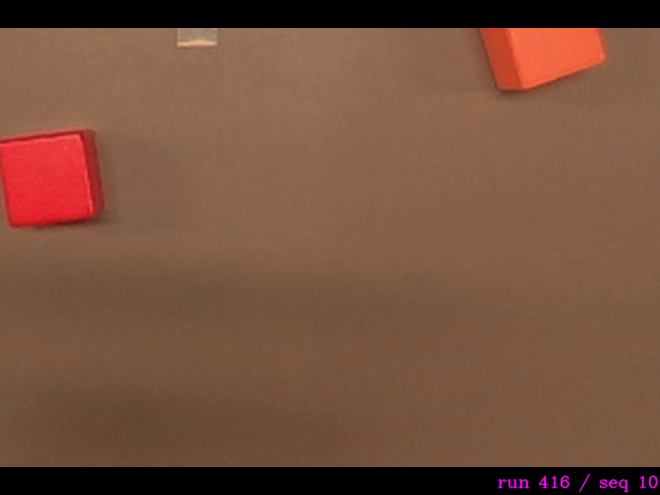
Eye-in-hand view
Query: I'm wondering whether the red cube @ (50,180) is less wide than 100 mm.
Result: Yes.
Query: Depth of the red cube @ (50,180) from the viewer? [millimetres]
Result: 518 mm.
